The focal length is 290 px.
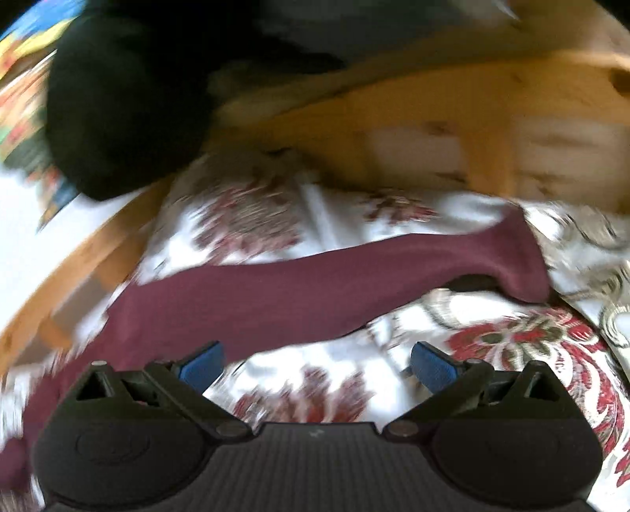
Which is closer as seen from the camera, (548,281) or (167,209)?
(548,281)

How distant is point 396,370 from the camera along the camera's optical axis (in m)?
0.166

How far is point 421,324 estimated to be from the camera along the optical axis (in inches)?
6.84

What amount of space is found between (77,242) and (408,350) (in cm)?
63.5

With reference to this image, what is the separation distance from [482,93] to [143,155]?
34.4cm

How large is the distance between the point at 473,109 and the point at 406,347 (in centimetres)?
21.0

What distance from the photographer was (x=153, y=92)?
217 mm

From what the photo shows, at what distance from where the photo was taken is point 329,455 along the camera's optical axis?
0.048 metres

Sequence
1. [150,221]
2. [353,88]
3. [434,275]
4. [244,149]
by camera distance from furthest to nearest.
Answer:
[150,221] > [244,149] > [353,88] > [434,275]

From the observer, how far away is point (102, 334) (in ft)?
1.331

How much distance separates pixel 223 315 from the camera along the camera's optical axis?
28.6 cm

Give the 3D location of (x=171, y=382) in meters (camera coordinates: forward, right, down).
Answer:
(0.073, -0.043, 0.032)

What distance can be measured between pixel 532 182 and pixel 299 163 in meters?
0.291

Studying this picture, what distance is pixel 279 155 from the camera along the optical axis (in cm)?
42.0

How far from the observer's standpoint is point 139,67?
189 millimetres

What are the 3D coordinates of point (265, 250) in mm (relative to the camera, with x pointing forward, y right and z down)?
(332, -60, -27)

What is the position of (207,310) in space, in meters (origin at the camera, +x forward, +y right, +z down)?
(0.296, -0.119, 0.040)

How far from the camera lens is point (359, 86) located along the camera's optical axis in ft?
0.855

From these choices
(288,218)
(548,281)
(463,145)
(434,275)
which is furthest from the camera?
(288,218)

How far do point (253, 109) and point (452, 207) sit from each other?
0.358m

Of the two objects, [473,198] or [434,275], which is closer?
[434,275]

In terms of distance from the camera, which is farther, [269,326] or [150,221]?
[150,221]

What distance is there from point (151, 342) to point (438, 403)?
33.9 cm
